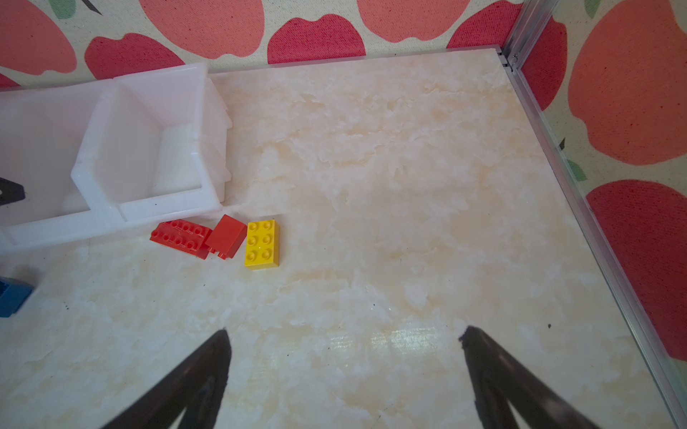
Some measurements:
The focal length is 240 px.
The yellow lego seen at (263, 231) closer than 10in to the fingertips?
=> Yep.
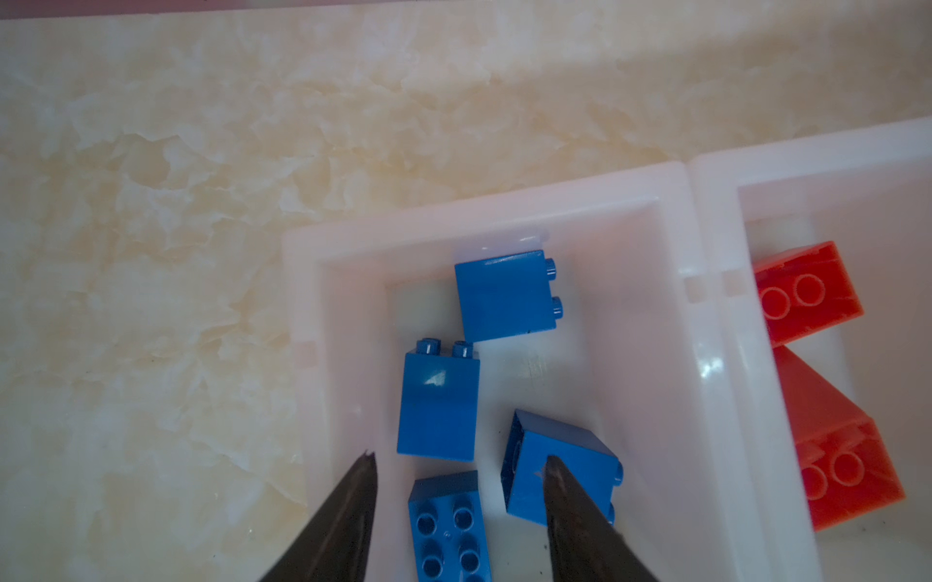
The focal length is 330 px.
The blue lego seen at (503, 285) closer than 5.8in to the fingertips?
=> Yep.
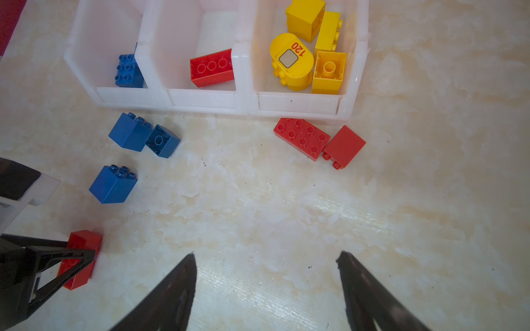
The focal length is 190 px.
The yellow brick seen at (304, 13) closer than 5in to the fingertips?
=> Nope.
